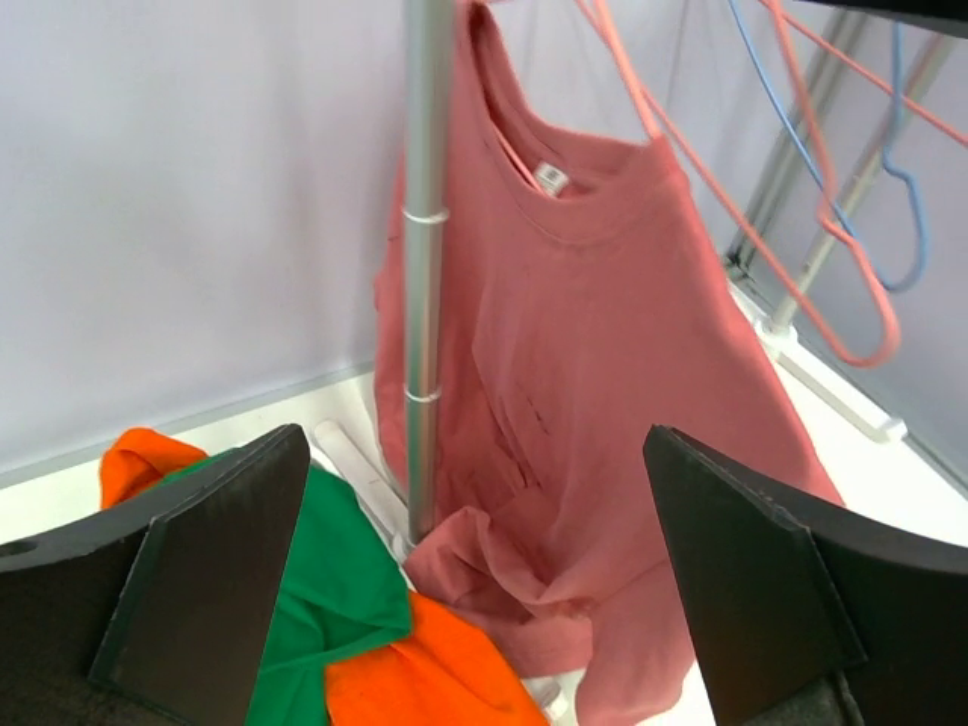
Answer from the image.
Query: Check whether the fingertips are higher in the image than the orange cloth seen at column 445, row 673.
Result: yes
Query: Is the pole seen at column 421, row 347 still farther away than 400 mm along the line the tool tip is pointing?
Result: no
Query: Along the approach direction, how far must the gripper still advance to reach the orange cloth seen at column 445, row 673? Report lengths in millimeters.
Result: 22 mm
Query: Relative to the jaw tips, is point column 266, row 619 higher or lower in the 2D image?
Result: lower
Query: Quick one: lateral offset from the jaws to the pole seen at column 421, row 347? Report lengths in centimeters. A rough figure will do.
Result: 4 cm to the left
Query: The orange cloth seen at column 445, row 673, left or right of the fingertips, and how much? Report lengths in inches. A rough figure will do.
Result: 1 in to the left
